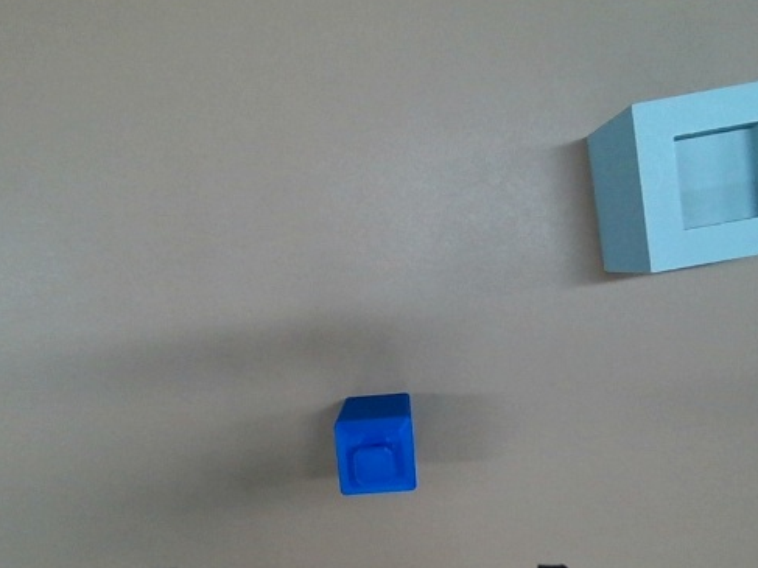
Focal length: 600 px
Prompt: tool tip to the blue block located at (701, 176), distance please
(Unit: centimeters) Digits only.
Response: 29.2

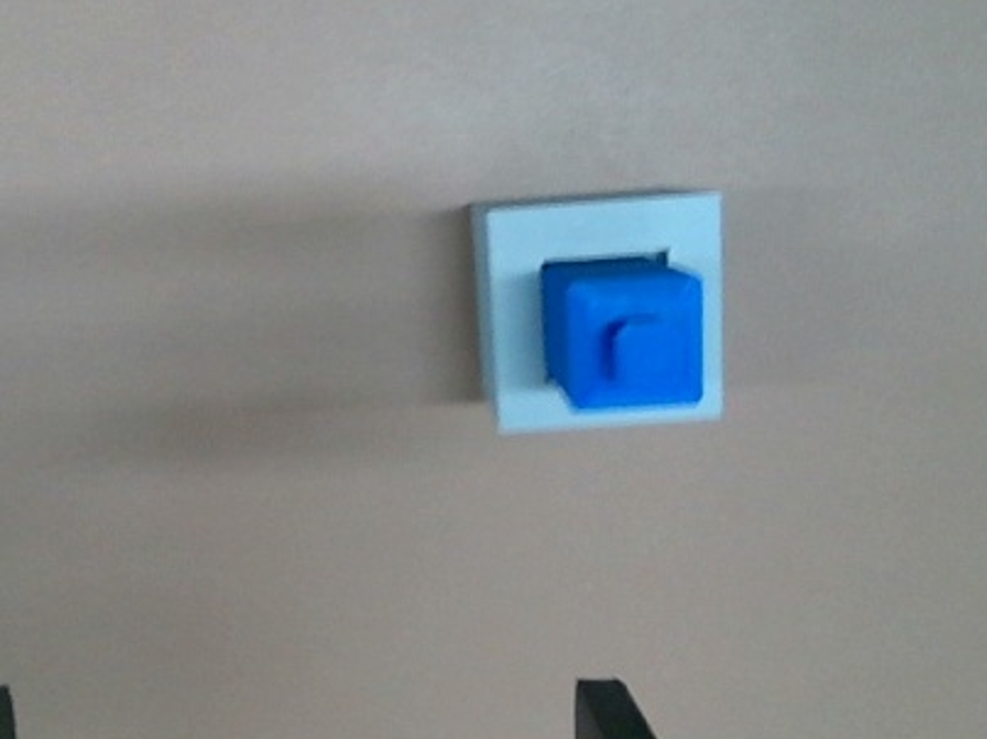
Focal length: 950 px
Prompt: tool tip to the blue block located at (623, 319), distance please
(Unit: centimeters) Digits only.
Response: 20.8

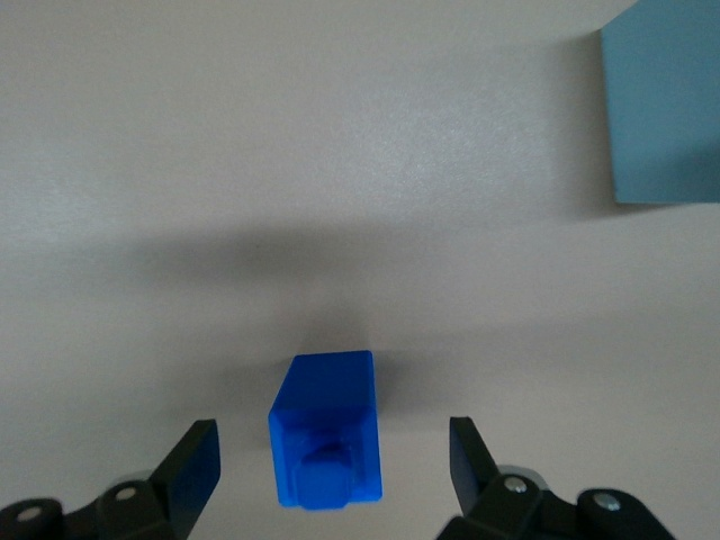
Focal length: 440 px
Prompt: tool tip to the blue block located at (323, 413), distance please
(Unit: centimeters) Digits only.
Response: 2.6

